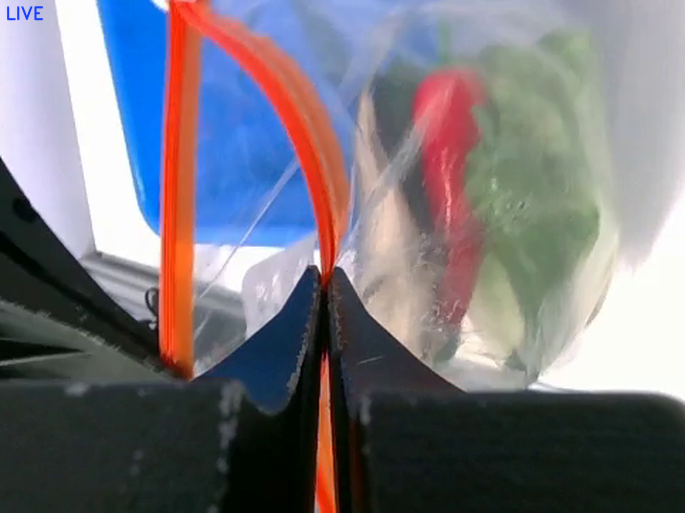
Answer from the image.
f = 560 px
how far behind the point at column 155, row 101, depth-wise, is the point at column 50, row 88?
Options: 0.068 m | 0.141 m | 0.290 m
0.290 m
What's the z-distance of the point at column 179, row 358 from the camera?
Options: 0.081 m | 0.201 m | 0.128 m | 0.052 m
0.201 m
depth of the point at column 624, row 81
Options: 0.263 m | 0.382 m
0.382 m
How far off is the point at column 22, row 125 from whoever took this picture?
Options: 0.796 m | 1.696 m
0.796 m
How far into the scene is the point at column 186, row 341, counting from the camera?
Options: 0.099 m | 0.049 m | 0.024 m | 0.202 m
0.202 m
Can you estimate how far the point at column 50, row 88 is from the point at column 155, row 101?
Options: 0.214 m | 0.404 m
0.404 m
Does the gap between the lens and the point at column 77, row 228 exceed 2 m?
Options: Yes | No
No
